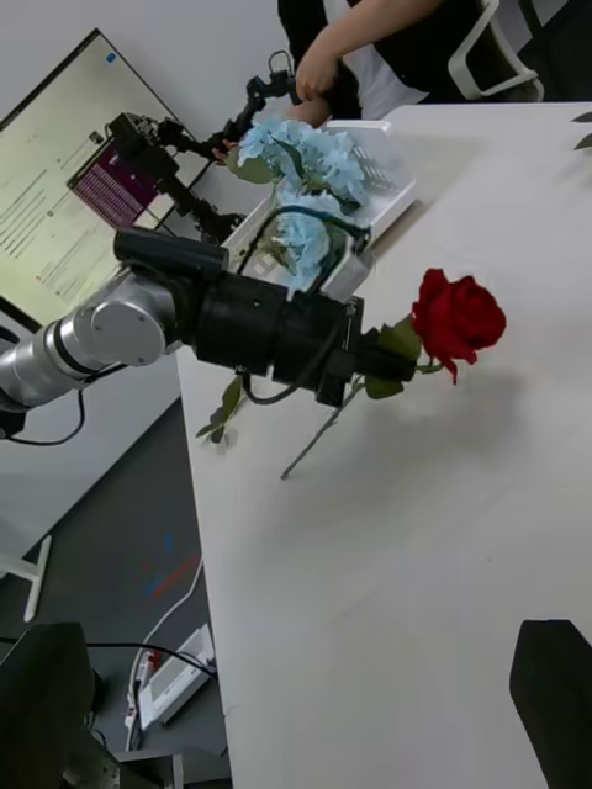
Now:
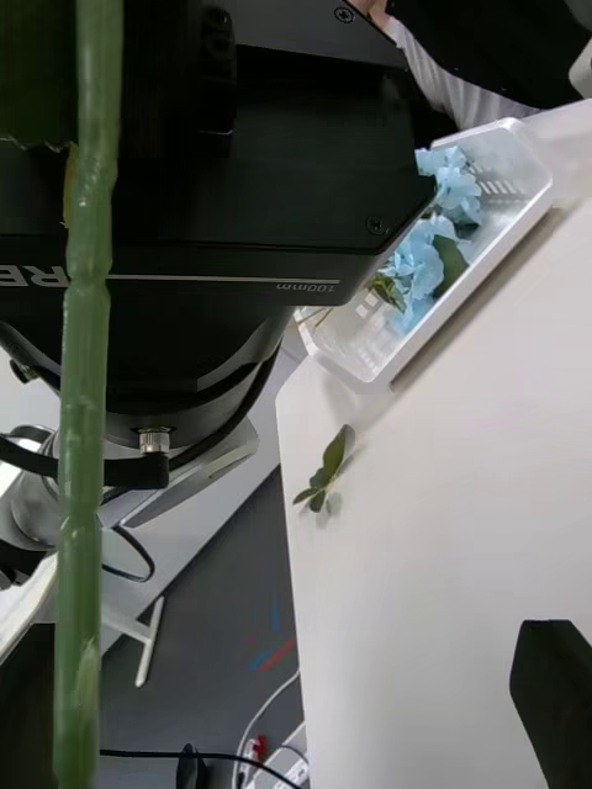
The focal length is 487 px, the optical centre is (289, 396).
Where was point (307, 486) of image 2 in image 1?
[208, 422]
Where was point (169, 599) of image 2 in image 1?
[57, 537]
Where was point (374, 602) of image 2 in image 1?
[263, 508]
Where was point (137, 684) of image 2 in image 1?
[26, 620]
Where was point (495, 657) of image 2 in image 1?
[344, 534]
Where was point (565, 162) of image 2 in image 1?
[430, 159]
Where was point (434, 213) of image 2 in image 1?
[324, 191]
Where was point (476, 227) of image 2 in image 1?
[358, 206]
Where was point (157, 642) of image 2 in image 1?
[45, 579]
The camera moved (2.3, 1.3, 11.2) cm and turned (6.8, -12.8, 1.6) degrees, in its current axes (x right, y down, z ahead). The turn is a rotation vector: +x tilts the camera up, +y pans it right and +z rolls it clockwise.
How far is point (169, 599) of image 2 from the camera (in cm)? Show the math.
Same point in image 1: (57, 537)
Lens distortion: small
Without the rotation = (57, 537) rotated by (-6.8, 12.8, -1.6) degrees = (178, 594)
Shift in x = 178 - 169 = 9 px, too small to triangulate
Estimated depth ~ 300.8 cm
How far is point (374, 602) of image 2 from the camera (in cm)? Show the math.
Same point in image 1: (263, 508)
Lens distortion: small
Without the rotation = (263, 508) rotated by (-6.8, 12.8, -1.6) degrees = (378, 572)
Shift in y = 572 - 602 = -30 px
Pixels from centre = 572 - 396 = 176 px
Depth = (focal length * move down - pixels from centre * move ahead) / shift = (487 * 1.3 - 176 * 11.2) / (-30) = (633.1 - 1971.2) / (-30) = -1338.1 / (-30) = 44.6 cm
